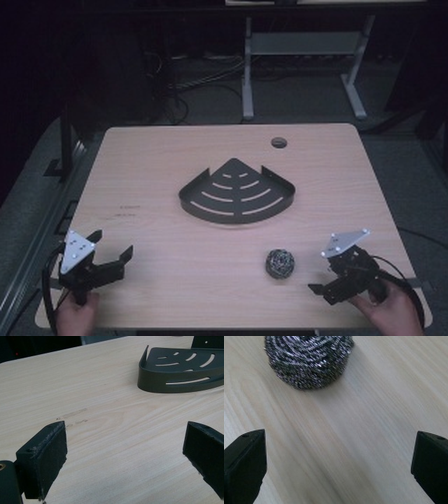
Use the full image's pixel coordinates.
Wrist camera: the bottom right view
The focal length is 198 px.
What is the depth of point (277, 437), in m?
0.145
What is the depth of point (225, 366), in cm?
15.7
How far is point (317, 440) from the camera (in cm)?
14.4
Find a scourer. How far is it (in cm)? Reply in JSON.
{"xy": [309, 348], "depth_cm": 12.2}
